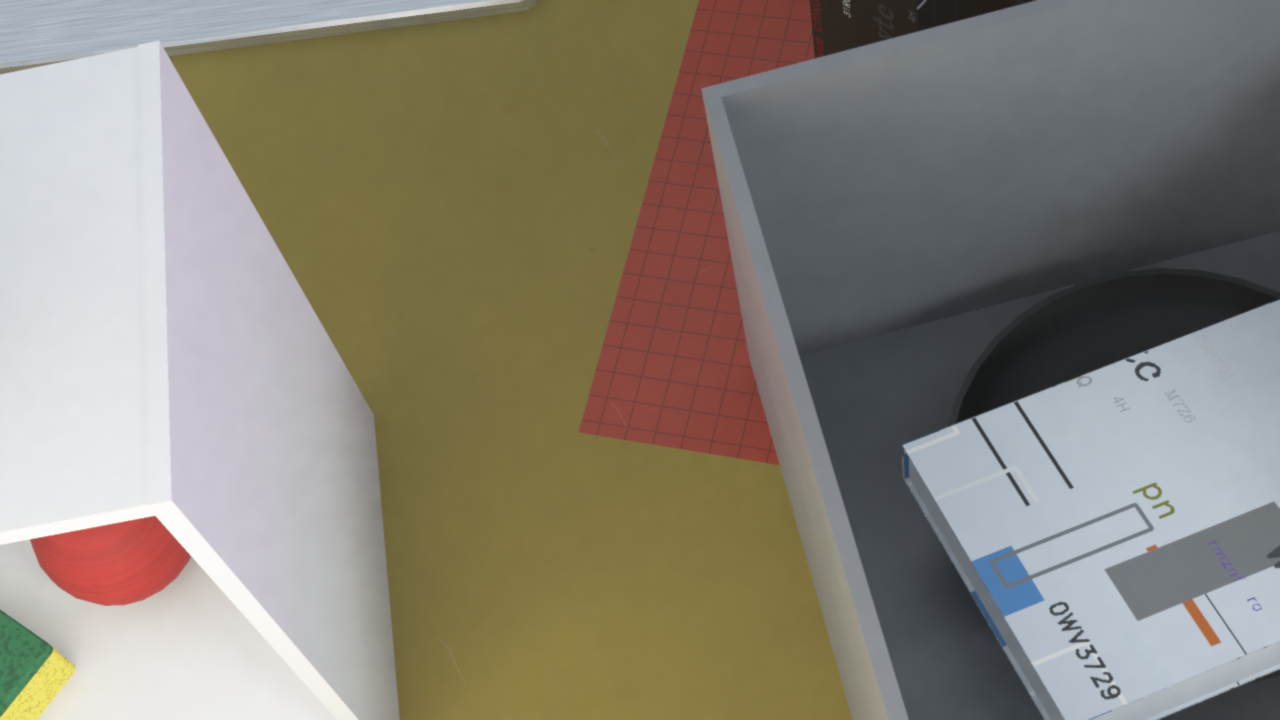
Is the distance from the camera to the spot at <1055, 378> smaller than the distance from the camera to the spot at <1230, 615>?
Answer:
Nope
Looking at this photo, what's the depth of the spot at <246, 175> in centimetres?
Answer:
101
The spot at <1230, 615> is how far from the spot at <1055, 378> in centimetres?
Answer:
17
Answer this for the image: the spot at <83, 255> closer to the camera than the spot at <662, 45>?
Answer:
Yep
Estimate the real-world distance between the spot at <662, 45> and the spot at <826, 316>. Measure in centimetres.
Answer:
21
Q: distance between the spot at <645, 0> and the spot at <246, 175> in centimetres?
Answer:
23
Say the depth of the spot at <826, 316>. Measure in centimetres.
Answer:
89
